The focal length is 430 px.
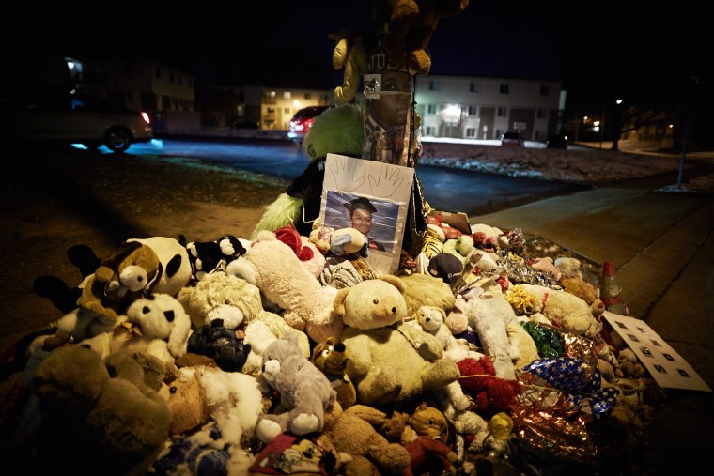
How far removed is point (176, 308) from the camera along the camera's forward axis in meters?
2.37

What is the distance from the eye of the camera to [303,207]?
390cm

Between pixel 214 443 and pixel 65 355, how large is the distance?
2.44ft

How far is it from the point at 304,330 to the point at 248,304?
429 millimetres

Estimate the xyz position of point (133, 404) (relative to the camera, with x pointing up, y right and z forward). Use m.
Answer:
(-0.66, -0.88, 1.71)

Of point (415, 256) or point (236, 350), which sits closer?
point (236, 350)

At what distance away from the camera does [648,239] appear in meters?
6.74

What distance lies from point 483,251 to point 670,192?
10.0 m

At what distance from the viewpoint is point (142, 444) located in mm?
1688

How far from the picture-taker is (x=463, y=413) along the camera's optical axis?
2418 mm

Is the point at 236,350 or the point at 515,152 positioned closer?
the point at 236,350

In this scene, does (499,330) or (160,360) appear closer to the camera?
(160,360)

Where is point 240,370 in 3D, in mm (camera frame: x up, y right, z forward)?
(-731, -640, 2391)

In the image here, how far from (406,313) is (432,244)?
1.35 meters

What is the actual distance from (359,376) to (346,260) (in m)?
1.09

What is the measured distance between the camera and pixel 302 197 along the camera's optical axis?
12.8 feet

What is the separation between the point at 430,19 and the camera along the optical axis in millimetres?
3227

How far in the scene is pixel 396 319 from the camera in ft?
8.28

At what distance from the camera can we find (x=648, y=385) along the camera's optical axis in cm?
303

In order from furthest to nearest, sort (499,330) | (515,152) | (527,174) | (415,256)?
(515,152), (527,174), (415,256), (499,330)

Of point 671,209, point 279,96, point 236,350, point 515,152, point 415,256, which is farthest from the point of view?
point 279,96

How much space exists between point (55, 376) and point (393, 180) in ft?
8.29

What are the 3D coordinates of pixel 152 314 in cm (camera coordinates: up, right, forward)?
(-39, -104, 221)
